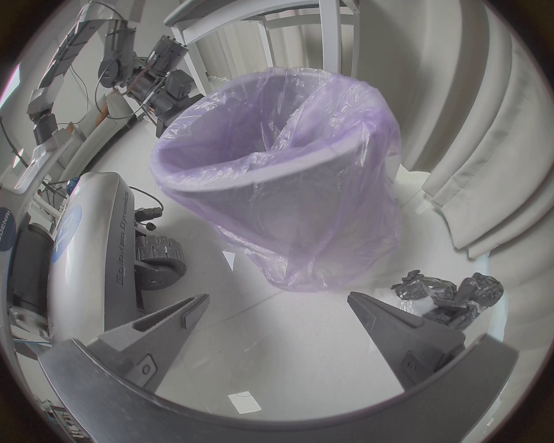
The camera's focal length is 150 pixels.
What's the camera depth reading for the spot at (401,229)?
approx. 26.6 centimetres
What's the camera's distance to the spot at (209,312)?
approx. 26.6 centimetres
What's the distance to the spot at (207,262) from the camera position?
approx. 31.4 centimetres
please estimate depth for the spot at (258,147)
approx. 21.0 centimetres
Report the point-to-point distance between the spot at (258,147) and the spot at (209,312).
approx. 32.5 centimetres
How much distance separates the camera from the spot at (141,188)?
approx. 52.2 centimetres
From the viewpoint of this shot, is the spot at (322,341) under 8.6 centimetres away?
nope
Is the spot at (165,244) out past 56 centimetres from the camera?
nope
